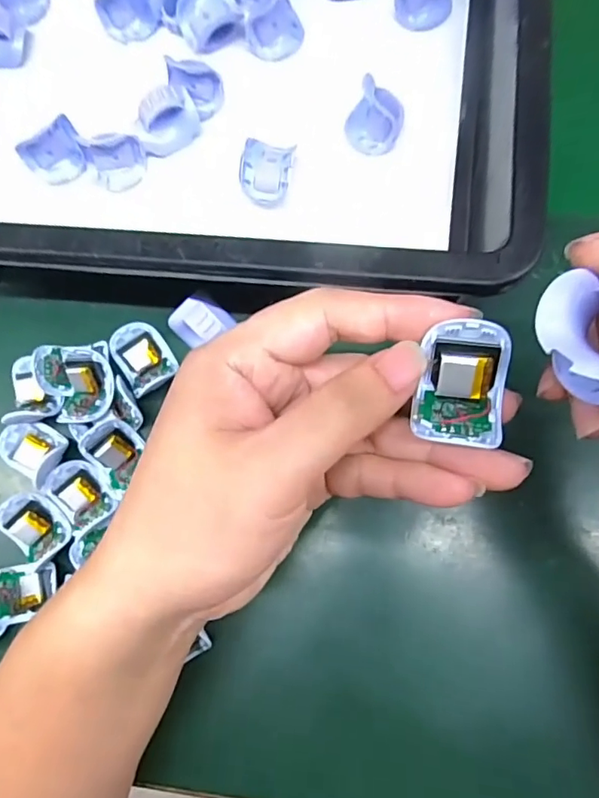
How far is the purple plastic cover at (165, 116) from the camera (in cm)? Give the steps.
Opposite edges: (168, 84), (168, 156)
Real size ≈ 4.3 cm
Size in the image = 156 − 84 = 72 px
Focal length ≈ 520 px
Distance from the camera = focal length × real size ÷ size in the image = 520 × 4.3 ÷ 72 = 31.1 cm
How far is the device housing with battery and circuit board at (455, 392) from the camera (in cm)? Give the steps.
Opposite edges: (460, 319), (460, 446)
Real size ≈ 4.3 cm
Size in the image = 446 − 319 = 127 px
Distance from the camera = focal length × real size ÷ size in the image = 520 × 4.3 ÷ 127 = 17.6 cm
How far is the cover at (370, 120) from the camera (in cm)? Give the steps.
Opposite edges: (387, 90), (361, 153)
Real size ≈ 4.0 cm
Size in the image = √((387 − 361)² + (153 − 90)²) = 68 px
Distance from the camera = focal length × real size ÷ size in the image = 520 × 4.0 ÷ 68 = 30.6 cm
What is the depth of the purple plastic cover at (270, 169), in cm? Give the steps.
Opposite edges: (269, 144), (257, 205)
Real size ≈ 3.6 cm
Size in the image = √((269 − 257)² + (205 − 144)²) = 62 px
Distance from the camera = focal length × real size ÷ size in the image = 520 × 3.6 ÷ 62 = 30.2 cm
